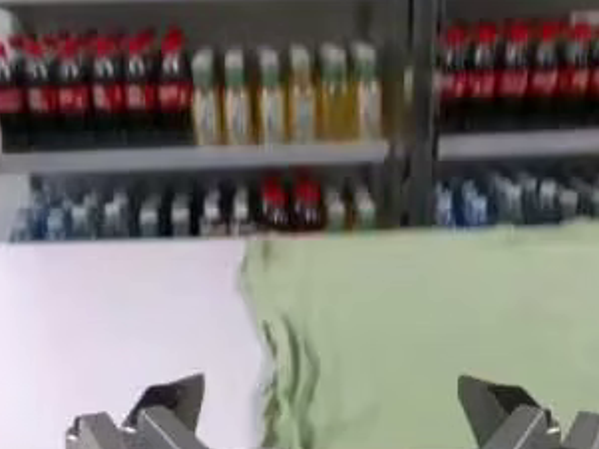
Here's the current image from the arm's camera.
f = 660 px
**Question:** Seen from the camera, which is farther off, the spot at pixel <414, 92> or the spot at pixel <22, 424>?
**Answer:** spot at pixel <414, 92>

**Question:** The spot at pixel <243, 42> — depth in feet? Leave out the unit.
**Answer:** 4.6

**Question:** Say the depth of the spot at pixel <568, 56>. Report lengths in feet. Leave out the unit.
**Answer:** 4.3

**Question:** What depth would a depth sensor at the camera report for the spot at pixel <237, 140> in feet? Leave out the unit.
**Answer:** 4.3

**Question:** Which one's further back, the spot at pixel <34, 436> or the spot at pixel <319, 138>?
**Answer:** spot at pixel <319, 138>

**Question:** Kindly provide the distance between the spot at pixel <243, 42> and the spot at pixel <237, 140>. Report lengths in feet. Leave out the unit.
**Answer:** 0.8

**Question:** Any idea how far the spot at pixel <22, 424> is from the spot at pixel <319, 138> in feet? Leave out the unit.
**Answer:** 3.4

